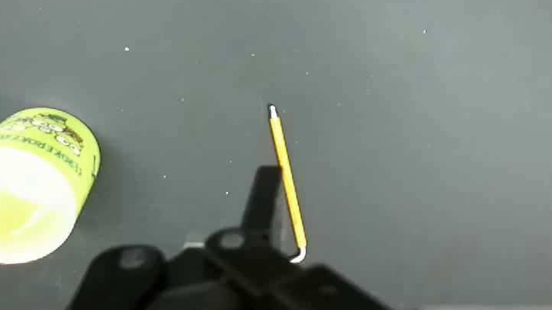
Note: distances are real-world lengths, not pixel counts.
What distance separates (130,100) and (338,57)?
0.178m

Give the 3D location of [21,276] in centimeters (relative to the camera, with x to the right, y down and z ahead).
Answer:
(-22.1, 10.6, 52.4)

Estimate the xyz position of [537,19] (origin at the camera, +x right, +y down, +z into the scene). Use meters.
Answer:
(0.239, -0.124, 0.486)

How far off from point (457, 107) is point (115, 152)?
308 mm

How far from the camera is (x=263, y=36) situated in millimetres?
467

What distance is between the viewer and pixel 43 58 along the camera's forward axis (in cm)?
45.7

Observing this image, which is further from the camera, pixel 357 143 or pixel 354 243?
pixel 354 243

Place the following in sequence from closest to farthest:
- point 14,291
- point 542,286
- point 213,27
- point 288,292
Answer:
point 288,292 < point 213,27 < point 14,291 < point 542,286

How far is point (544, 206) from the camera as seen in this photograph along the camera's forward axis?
56.1 cm

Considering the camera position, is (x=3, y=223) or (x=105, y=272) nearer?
(x=105, y=272)

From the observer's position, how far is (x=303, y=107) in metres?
0.493

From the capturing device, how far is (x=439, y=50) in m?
0.487

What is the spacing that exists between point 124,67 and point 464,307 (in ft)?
1.388

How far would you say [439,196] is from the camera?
542 millimetres

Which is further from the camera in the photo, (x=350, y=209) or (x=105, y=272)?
(x=350, y=209)

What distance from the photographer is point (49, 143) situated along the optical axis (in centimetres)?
41.2

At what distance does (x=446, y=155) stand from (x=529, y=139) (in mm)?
87

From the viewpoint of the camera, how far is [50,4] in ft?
1.452

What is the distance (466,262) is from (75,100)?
0.407 metres

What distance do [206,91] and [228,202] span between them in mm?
107

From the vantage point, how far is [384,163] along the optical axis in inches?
20.55

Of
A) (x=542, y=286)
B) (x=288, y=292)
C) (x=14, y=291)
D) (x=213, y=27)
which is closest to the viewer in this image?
(x=288, y=292)

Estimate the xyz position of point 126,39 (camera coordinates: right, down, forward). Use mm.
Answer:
(-119, -93, 457)
